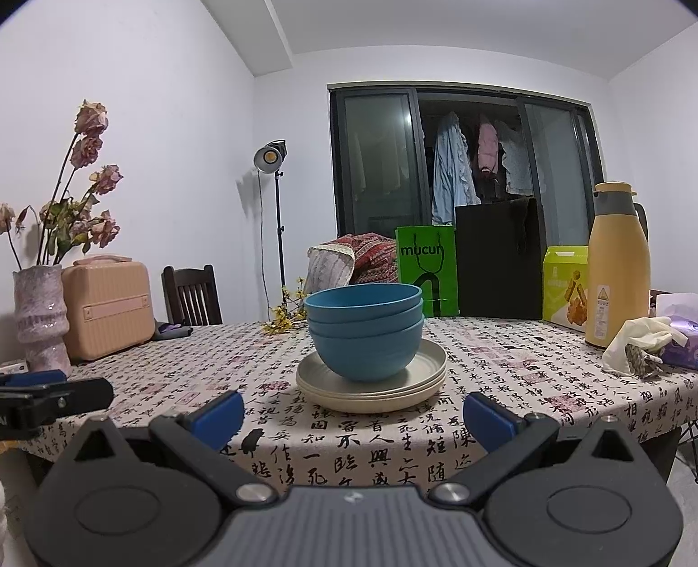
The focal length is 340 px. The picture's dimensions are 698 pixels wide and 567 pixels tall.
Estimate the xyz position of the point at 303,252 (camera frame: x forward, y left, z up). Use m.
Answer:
(2.385, 0.325, 0.222)

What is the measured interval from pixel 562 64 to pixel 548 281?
9.908ft

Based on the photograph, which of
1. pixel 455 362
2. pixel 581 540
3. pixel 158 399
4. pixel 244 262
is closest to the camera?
pixel 581 540

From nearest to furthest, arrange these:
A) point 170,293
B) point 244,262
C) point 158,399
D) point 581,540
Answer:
1. point 581,540
2. point 158,399
3. point 170,293
4. point 244,262

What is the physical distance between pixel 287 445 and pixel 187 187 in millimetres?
1534

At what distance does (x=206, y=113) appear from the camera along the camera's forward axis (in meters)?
1.664

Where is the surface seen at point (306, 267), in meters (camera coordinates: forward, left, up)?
(2.376, 0.300, 0.115)

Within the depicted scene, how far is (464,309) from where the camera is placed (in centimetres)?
98.1

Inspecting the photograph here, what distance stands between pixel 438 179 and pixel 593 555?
3.365m

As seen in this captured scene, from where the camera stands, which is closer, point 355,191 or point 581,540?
point 581,540

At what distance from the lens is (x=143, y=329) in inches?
33.62

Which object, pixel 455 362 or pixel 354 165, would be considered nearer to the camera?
pixel 455 362

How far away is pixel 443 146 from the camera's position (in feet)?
10.022

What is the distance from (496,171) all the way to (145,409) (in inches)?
130.70

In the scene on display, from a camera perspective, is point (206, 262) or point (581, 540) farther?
point (206, 262)

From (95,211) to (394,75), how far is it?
243.2 centimetres

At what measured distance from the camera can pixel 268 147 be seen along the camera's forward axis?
6.717ft

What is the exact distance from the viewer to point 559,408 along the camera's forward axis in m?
0.316

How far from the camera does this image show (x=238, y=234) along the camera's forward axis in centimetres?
215.0

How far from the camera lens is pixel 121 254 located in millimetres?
997

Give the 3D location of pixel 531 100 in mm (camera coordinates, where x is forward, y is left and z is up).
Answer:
(2395, -1621, 1704)

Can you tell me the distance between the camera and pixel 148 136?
114.1 centimetres

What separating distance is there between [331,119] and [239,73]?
0.824 meters
